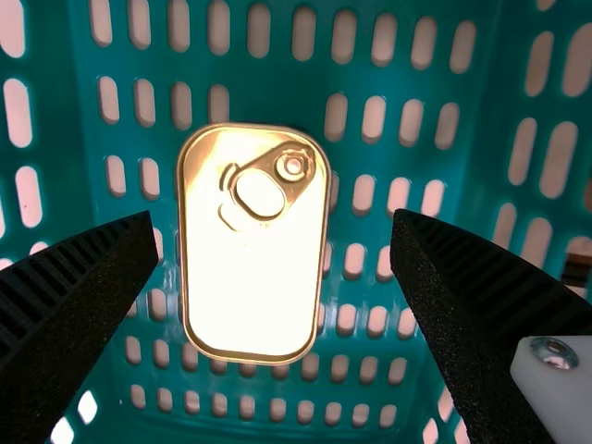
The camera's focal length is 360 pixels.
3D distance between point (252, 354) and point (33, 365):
4 inches
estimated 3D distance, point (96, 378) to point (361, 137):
8 inches
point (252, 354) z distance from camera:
6 inches
